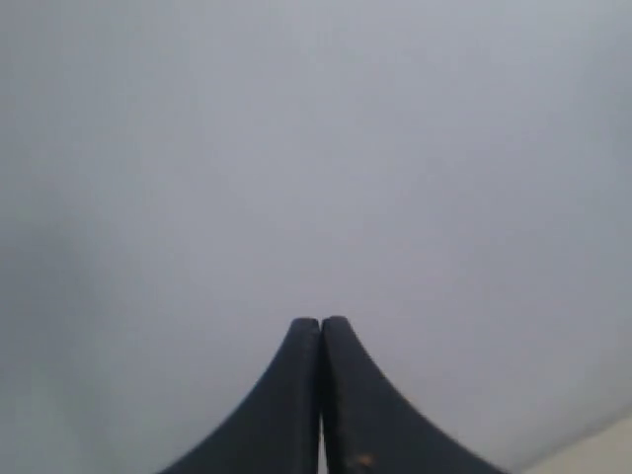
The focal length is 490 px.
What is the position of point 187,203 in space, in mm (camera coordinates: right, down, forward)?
(-148, -18, 566)

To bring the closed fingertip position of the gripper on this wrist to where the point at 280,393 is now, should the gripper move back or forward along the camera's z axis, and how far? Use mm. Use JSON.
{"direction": "back", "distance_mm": 37}

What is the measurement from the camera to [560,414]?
63.6cm

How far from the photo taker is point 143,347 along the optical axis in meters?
0.596

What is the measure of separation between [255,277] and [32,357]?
29.1 cm

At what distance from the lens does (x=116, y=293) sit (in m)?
0.583

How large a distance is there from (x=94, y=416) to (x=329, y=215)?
0.385m

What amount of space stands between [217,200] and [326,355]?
0.484m

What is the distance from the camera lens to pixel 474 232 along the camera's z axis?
59.3 centimetres

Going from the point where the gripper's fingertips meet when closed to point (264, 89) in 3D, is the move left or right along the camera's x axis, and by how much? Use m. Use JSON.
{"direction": "left", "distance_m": 0.058}

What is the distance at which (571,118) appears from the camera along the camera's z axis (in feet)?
1.861

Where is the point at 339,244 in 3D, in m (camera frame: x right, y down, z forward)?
(0.030, 0.030, 0.584)

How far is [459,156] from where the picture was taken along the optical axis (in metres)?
0.573

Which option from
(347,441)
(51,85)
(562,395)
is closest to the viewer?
(347,441)

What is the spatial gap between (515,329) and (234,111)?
17.24 inches

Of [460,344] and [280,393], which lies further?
[460,344]

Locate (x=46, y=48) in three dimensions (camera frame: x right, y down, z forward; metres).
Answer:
(-0.290, -0.185, 0.532)

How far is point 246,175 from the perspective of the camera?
22.15 inches

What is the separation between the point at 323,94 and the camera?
55.3 cm

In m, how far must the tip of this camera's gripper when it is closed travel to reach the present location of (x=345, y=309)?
0.492

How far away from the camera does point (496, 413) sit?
0.637 meters

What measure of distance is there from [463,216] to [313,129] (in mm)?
208

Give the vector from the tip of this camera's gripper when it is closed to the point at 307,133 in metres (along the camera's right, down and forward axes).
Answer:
(-0.009, -0.132, 0.439)

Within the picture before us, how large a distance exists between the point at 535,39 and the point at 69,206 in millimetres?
562

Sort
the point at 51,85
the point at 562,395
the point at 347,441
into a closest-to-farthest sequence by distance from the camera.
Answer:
the point at 347,441 < the point at 51,85 < the point at 562,395

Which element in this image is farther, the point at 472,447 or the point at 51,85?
the point at 472,447
